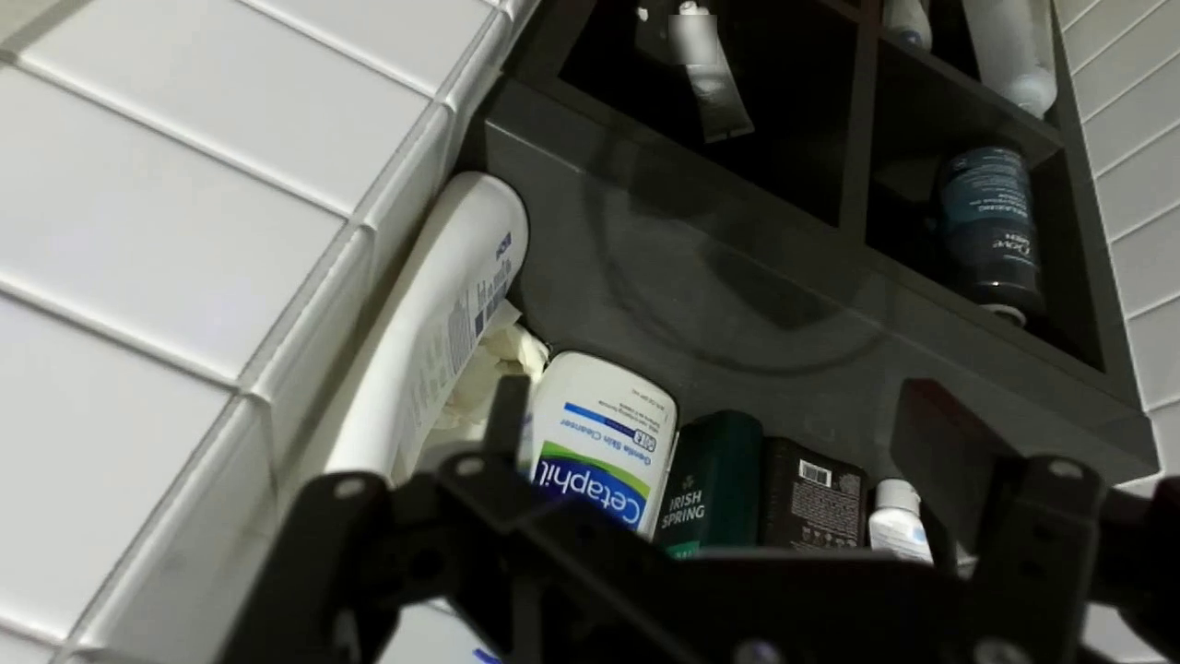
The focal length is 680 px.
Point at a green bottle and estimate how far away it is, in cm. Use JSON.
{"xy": [714, 478], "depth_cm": 44.0}
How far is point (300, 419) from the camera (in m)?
0.258
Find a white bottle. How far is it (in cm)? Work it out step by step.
Position in the image: (895, 524)
Edges: (868, 530), (919, 519)
Apparent span = sqrt((919 - 868)^2 + (530 - 519)^2) = 52 px
Physical span: about 3.6 cm
Distance = focal length * physical span / apparent span = 680 * 3.6 / 52 = 47.1 cm
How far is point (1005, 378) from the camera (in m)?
0.379
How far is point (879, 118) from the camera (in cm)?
57.9
